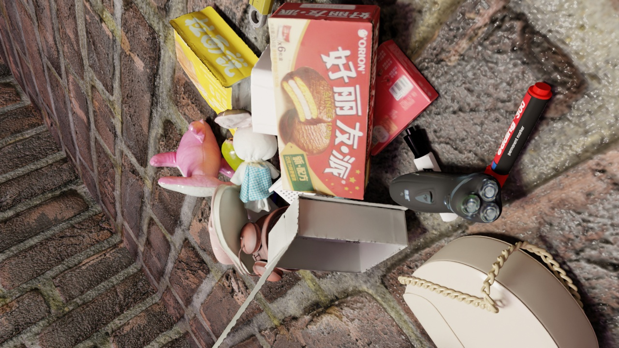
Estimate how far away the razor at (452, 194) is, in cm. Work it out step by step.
Edge pixels: (390, 195), (501, 198)
True size parallel to the image plane: about 12.6 cm
Apparent size = sqrt((501 - 390)^2 + (198 - 195)^2) = 111 px
Focal length: about 440 px
Depth = focal length * true size / apparent size = 440 * 12.6 / 111 = 49.9 cm
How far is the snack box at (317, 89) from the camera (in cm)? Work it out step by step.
Edge pixels: (325, 3), (312, 192)
True size parallel to the image plane: about 23.1 cm
Apparent size = sqrt((325 - 312)^2 + (192 - 3)^2) = 189 px
Depth = focal length * true size / apparent size = 440 * 23.1 / 189 = 53.8 cm
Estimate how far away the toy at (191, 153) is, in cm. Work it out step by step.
Edge pixels: (194, 121), (228, 184)
True size parallel to the image plane: about 14.8 cm
Apparent size = sqrt((228 - 194)^2 + (184 - 121)^2) = 72 px
Depth = focal length * true size / apparent size = 440 * 14.8 / 72 = 90.4 cm
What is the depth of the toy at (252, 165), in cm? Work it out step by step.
Edge pixels: (241, 109), (267, 211)
True size parallel to the image plane: about 18.7 cm
Apparent size = sqrt((267 - 241)^2 + (211 - 109)^2) = 105 px
Depth = focal length * true size / apparent size = 440 * 18.7 / 105 = 78.4 cm
